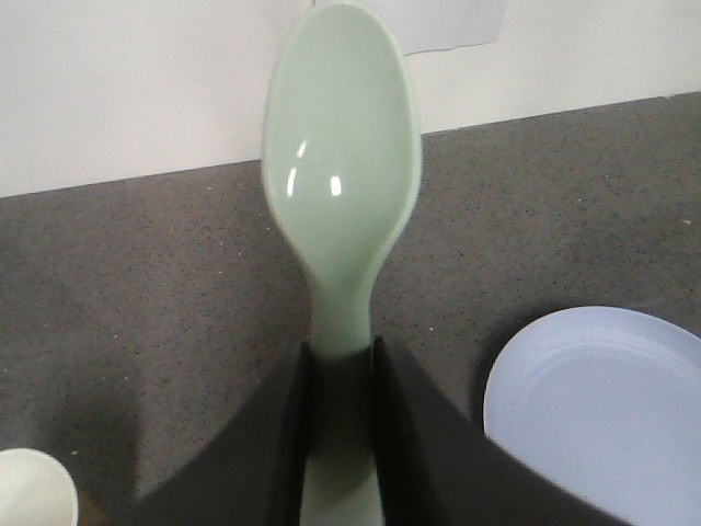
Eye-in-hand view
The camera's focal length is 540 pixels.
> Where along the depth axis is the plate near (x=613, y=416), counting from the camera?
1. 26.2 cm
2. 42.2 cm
2.
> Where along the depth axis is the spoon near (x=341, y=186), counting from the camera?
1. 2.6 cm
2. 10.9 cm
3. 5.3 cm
2.
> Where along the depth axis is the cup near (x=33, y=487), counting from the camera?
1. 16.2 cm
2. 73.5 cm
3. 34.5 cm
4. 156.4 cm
3.
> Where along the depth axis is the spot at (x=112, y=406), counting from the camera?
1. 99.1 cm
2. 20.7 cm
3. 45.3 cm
3.
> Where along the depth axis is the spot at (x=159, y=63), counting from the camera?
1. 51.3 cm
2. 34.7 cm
1.
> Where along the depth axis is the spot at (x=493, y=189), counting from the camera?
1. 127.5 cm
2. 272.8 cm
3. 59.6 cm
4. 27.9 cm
3.
